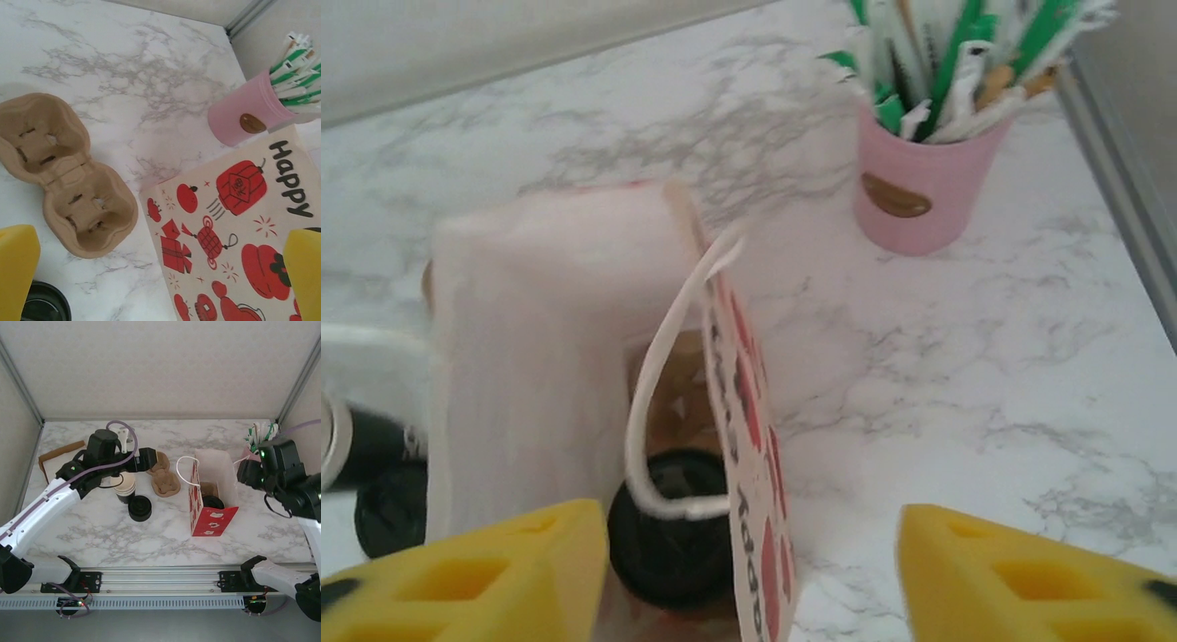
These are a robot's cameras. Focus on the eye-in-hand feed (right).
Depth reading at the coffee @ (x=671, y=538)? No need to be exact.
~29 centimeters

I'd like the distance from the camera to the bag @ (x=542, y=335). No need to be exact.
~31 centimeters

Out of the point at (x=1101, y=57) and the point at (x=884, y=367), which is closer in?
The point at (x=884, y=367)

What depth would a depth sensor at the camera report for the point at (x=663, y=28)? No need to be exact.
~61 centimeters

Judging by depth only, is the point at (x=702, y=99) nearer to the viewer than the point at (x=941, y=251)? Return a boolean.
False

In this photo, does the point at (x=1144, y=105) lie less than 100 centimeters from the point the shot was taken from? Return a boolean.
True

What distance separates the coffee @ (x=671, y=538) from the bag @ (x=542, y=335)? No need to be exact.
~14 centimeters

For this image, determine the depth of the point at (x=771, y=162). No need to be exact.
~53 centimeters

